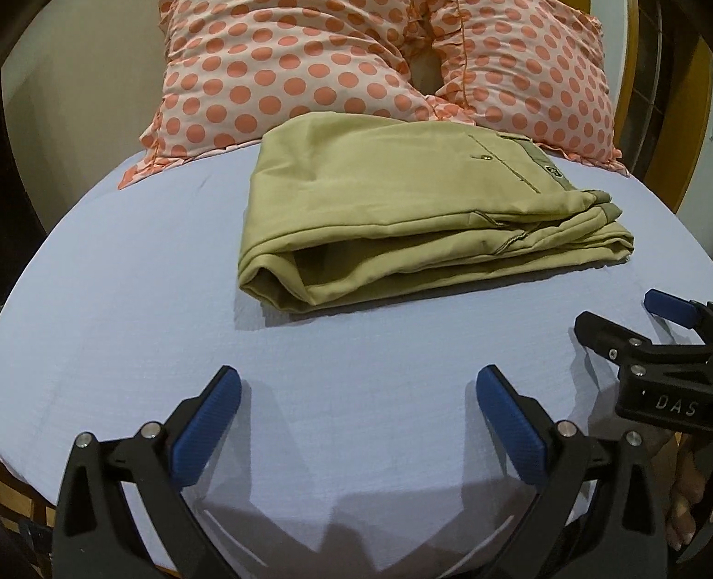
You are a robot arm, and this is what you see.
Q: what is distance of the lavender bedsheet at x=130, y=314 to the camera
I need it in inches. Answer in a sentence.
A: Measured from the camera, the lavender bedsheet at x=130, y=314 is 5.2 inches away.
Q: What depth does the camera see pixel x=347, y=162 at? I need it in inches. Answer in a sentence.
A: Relative to the camera, pixel x=347, y=162 sits at a depth of 8.2 inches.
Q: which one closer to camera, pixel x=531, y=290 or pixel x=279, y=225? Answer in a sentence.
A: Measured from the camera, the closer of pixel x=531, y=290 and pixel x=279, y=225 is pixel x=279, y=225.
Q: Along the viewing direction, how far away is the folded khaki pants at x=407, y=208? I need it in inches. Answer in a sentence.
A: The depth of the folded khaki pants at x=407, y=208 is 5.3 inches.
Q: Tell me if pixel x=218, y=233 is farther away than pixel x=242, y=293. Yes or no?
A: Yes.
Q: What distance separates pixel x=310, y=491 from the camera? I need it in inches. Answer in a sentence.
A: From the look of it, pixel x=310, y=491 is 3.2 inches from the camera.
